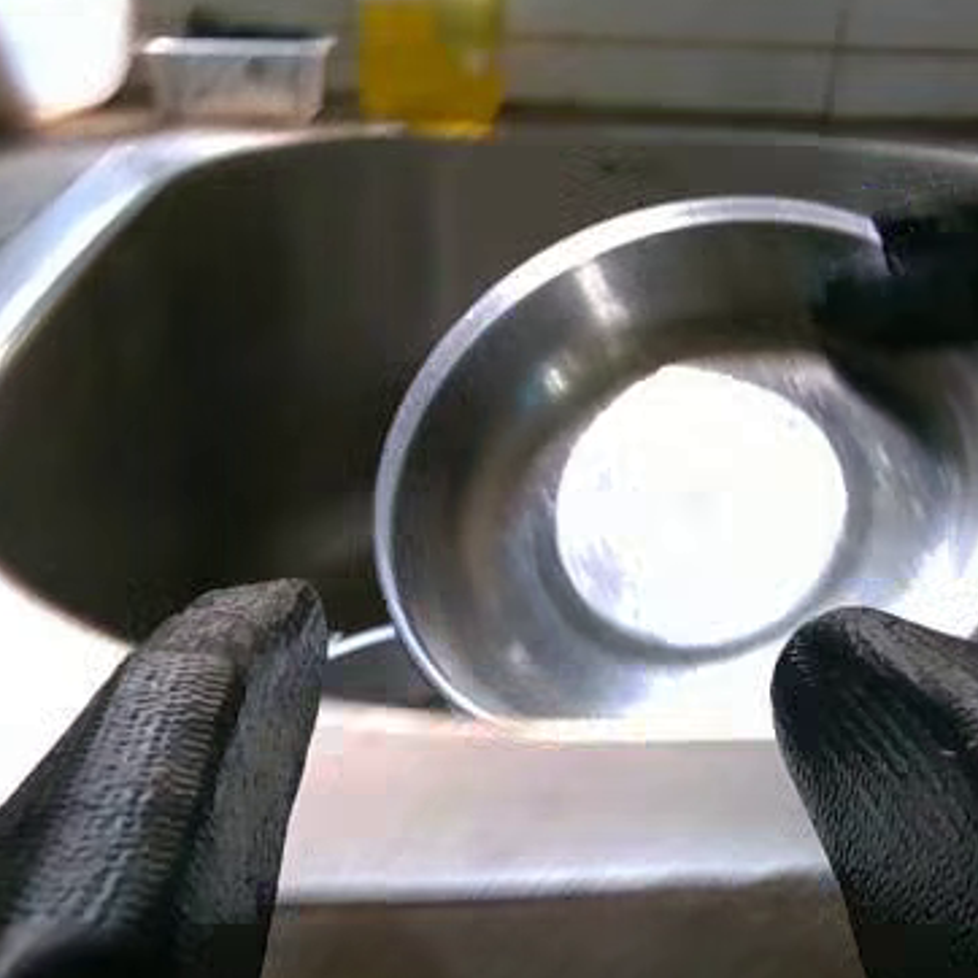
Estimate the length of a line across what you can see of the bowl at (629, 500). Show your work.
Actual size ≈ 14.8 cm
Edge pixels: (393, 613), (947, 351)
Size in pixels = √((947 - 393)² + (613 - 351)²) = 613 px
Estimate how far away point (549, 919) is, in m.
0.103
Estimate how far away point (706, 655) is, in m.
0.266
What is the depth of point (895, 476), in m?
0.267
